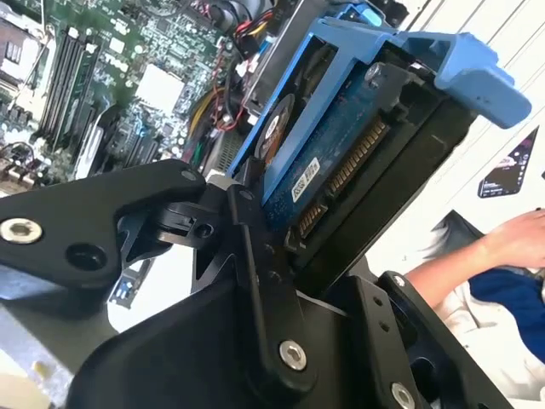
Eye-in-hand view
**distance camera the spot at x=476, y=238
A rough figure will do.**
68 cm.

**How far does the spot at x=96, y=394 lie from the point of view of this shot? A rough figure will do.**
5 cm.

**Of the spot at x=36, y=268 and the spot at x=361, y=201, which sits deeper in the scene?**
The spot at x=361, y=201.

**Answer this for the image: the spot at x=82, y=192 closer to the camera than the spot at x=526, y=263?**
Yes.

